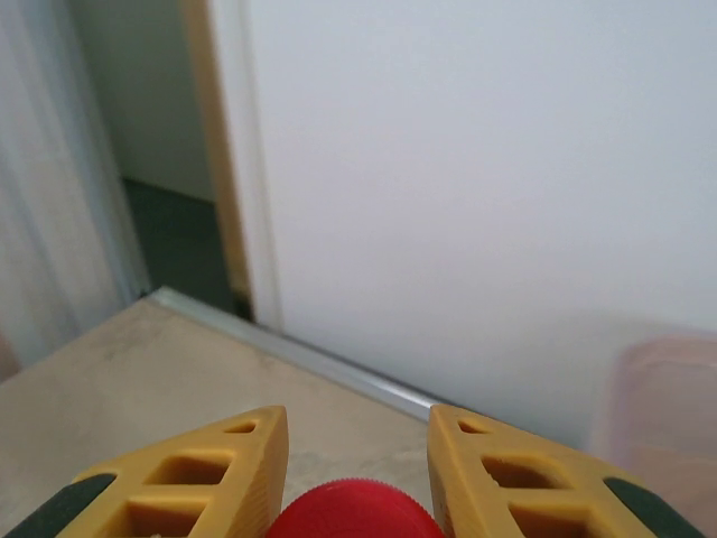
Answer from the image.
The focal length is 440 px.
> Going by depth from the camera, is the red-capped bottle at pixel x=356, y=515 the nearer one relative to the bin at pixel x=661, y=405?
Yes.
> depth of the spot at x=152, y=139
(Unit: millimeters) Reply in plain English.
The depth of the spot at x=152, y=139 is 3065 mm.
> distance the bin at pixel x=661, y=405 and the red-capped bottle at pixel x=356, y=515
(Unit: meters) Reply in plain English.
Going straight from the bin at pixel x=661, y=405 to the red-capped bottle at pixel x=356, y=515 covers 0.309 m.
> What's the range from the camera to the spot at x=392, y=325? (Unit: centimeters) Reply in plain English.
The spot at x=392, y=325 has a depth from the camera of 69.8 cm.
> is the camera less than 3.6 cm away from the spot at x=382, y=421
No.
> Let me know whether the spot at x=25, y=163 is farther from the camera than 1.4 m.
No.
